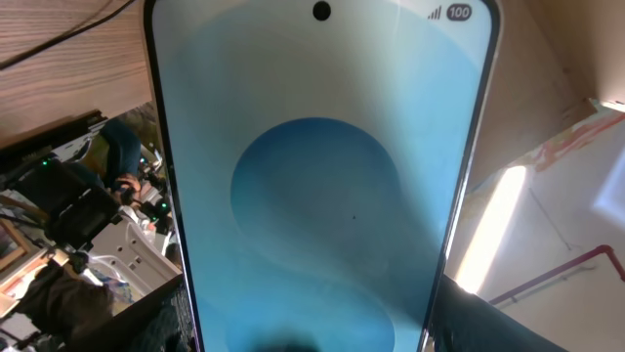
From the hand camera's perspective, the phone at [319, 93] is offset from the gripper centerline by 0.058m up.
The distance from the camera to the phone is 0.071m.
